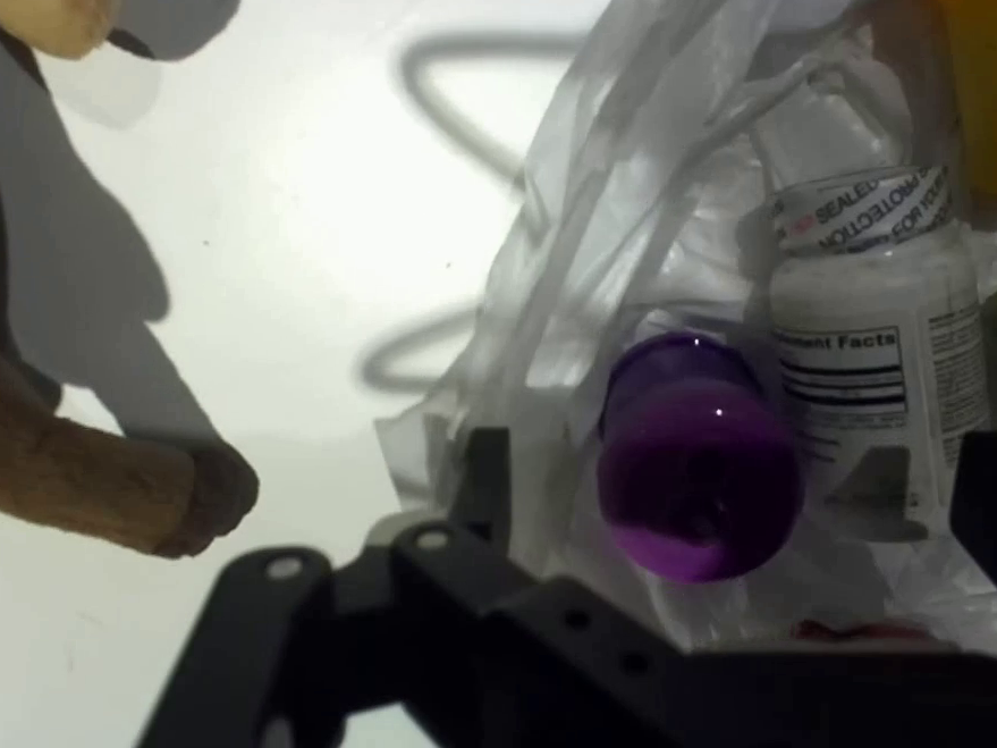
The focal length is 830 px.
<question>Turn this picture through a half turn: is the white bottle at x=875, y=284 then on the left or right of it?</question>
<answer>left</answer>
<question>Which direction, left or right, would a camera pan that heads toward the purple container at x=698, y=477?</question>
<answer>right</answer>
